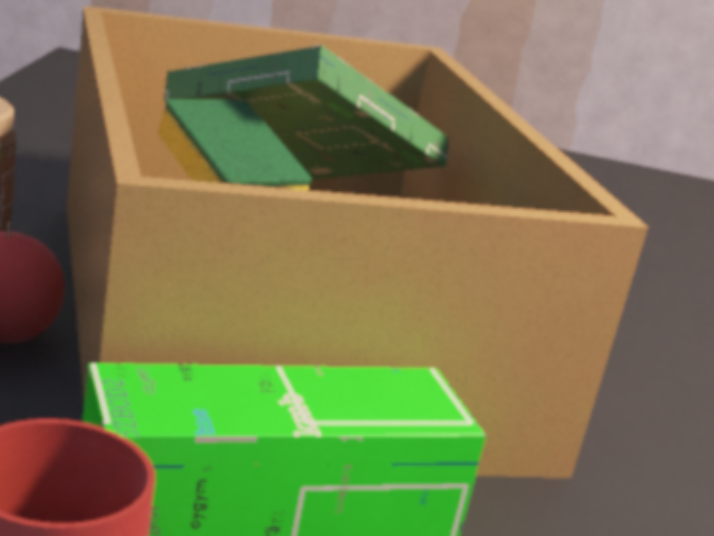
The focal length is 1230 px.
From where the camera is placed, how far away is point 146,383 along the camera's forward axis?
0.635 meters

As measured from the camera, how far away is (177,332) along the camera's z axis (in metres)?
0.667

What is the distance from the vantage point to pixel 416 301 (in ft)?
2.279

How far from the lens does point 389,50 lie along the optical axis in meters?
1.040

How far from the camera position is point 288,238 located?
0.660 metres

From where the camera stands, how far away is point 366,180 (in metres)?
1.083

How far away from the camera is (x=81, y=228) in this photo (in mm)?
859

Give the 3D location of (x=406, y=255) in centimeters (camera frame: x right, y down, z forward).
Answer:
(2.7, -0.7, 68.1)

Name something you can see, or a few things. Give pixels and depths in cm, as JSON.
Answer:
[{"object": "box", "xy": [293, 454], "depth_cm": 61.9}]

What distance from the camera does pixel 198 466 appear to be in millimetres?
604
